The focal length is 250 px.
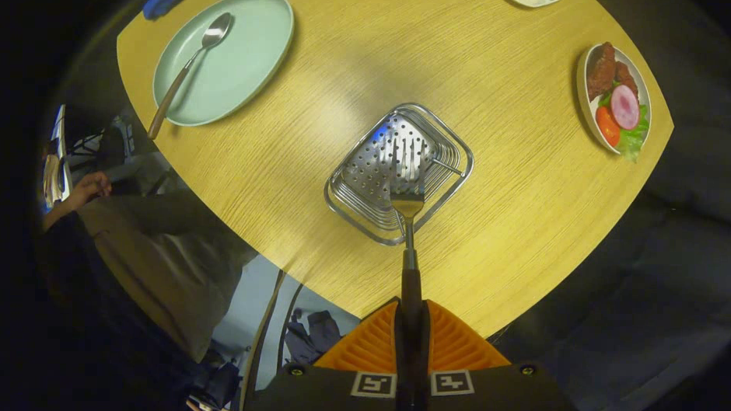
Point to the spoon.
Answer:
(217,30)

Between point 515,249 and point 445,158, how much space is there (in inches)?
7.23

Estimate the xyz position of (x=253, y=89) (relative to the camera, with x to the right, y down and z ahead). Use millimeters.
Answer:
(-130, -142, 235)

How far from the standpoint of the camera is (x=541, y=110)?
241 millimetres

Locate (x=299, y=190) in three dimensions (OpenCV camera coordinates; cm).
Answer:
(-7.7, -1.9, 28.9)

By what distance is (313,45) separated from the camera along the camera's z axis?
233 millimetres

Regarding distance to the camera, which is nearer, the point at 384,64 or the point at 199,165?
the point at 384,64

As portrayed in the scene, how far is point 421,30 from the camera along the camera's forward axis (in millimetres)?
221

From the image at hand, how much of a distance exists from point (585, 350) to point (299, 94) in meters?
0.79

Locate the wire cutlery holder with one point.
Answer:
[367,165]

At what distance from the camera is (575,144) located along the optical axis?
251 mm

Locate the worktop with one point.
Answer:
(377, 56)

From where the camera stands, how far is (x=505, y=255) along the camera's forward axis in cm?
31.1

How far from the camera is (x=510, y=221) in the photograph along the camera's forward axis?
29.3 centimetres

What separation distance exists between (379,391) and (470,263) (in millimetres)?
296

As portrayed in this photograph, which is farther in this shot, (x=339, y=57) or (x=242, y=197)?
(x=242, y=197)

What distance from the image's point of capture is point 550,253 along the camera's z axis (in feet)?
1.01

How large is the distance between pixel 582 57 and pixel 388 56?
26.4 centimetres

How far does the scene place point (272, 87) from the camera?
0.823 ft

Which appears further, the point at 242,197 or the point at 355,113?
the point at 242,197

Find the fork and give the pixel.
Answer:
(407, 228)
